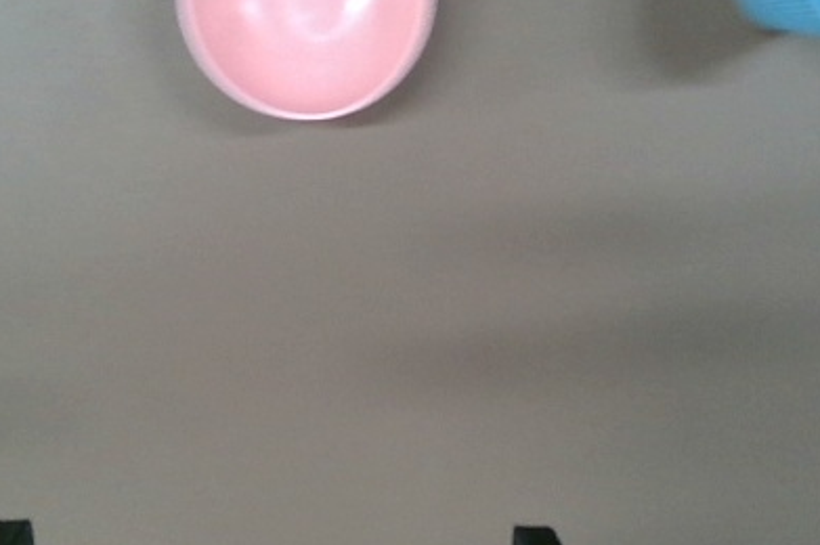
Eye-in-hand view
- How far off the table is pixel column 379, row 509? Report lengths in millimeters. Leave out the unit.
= 0
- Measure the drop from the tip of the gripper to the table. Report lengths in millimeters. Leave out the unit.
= 362
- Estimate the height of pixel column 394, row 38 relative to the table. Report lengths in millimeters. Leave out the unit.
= 32
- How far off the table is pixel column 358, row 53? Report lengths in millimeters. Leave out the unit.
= 19
